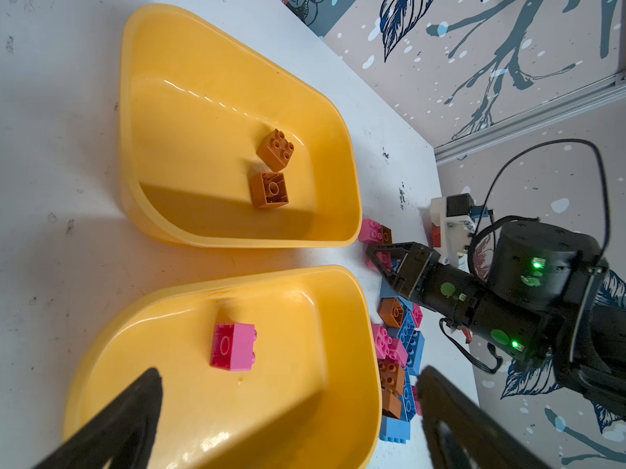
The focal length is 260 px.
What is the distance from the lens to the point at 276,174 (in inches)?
10.80

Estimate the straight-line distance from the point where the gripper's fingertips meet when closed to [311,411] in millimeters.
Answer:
223

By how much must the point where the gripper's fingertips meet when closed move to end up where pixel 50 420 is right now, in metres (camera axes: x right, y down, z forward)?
(-0.140, 0.051, 0.042)

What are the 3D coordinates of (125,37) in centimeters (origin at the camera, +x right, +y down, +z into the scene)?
(-11.2, -10.9, 14.4)

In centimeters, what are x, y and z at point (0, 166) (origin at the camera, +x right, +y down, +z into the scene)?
(-18.6, -3.8, 13.8)

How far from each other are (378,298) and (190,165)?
13.18 inches

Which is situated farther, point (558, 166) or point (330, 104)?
point (558, 166)

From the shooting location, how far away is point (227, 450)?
208mm

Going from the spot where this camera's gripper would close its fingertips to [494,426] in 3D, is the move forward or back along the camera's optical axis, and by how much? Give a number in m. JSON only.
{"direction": "back", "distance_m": 0.024}

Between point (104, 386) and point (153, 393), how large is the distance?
11.1cm

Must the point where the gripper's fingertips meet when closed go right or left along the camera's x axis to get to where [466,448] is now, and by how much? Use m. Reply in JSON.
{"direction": "right", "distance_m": 0.050}

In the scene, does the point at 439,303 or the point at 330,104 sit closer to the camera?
the point at 330,104

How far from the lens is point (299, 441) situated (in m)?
0.254

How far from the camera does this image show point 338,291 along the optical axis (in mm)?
286

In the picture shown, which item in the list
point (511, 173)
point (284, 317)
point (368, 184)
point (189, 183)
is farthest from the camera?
point (511, 173)

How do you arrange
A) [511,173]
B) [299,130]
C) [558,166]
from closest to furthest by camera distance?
[299,130]
[558,166]
[511,173]

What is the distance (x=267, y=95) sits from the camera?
27.0cm

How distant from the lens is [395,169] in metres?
0.592

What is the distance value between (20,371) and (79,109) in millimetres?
161

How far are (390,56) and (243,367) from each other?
58.3 centimetres

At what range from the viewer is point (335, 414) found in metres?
0.281

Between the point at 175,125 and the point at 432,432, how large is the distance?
25.7cm

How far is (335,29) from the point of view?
464 millimetres

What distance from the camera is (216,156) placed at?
249mm

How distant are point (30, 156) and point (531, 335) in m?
0.422

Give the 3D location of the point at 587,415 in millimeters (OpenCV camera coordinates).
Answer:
(572, 356, 620)

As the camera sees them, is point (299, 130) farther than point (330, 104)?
Yes
